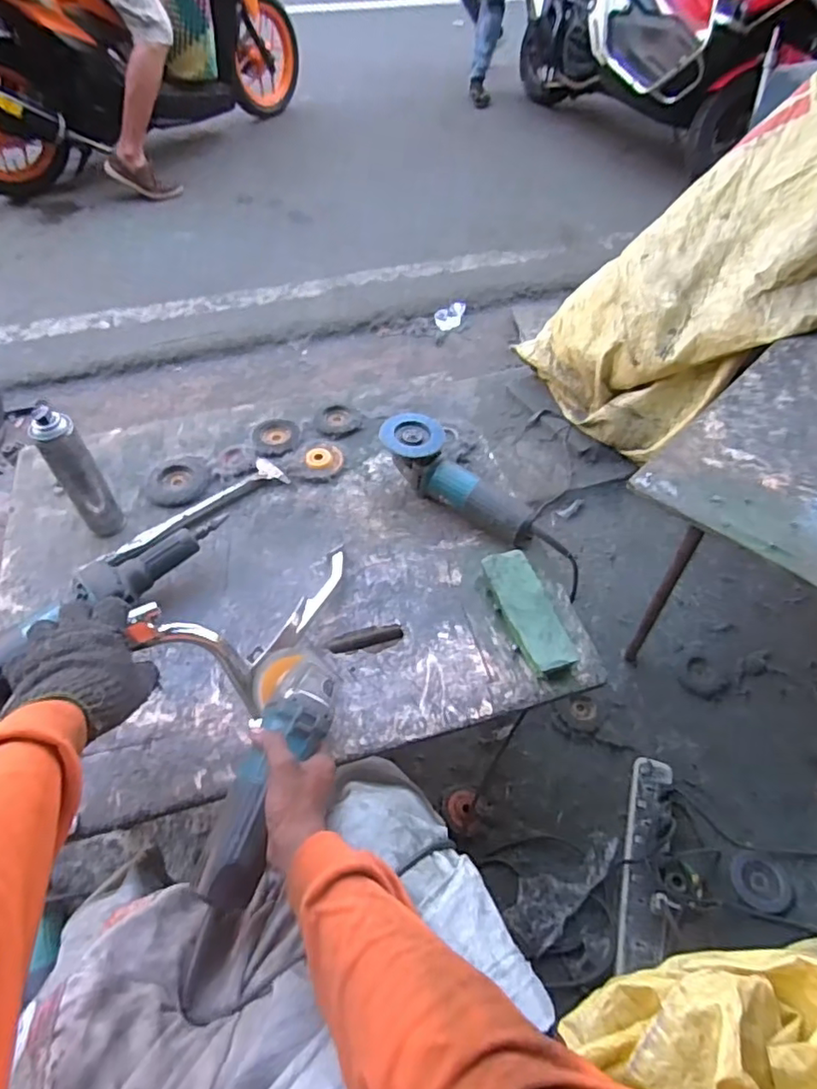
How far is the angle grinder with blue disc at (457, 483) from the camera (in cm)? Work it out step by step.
Edge pixels: (388, 419), (517, 545)
True size ≈ 27.5 cm
Apparent size = √((517 − 388)² + (545 − 419)²) = 180 px
Focal length ≈ 590 px
Depth = focal length × true size / apparent size = 590 × 27.5 / 180 = 90.1 cm
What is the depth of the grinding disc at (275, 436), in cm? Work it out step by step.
Edge pixels: (251, 438), (299, 438)
True size ≈ 8.1 cm
Apparent size = 299 − 251 = 48 px
Depth = focal length × true size / apparent size = 590 × 8.1 / 48 = 99.6 cm
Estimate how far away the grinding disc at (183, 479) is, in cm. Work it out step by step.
Edge pixels: (147, 482), (212, 482)
True size ≈ 10.3 cm
Apparent size = 212 − 147 = 65 px
Depth = focal length × true size / apparent size = 590 × 10.3 / 65 = 93.5 cm
